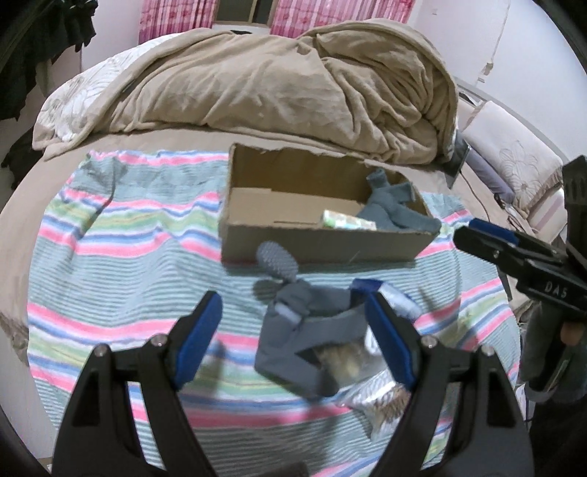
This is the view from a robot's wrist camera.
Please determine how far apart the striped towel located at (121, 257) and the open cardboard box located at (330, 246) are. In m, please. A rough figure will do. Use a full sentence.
The striped towel located at (121, 257) and the open cardboard box located at (330, 246) sit about 0.23 metres from each other.
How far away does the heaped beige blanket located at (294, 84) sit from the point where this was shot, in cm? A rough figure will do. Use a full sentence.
The heaped beige blanket located at (294, 84) has a depth from the camera of 40 centimetres.
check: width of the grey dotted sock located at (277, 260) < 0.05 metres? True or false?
True
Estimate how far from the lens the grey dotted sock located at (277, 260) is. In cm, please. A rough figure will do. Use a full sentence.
The grey dotted sock located at (277, 260) is at a depth of 18 centimetres.
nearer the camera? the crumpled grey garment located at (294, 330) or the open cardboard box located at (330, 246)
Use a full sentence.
Comparing how far the crumpled grey garment located at (294, 330) and the open cardboard box located at (330, 246) are from the camera, the nearer is the crumpled grey garment.
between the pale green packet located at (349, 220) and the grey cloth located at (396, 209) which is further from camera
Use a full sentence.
From the camera's viewpoint, the farther of the pale green packet located at (349, 220) and the grey cloth located at (396, 209) is the grey cloth.
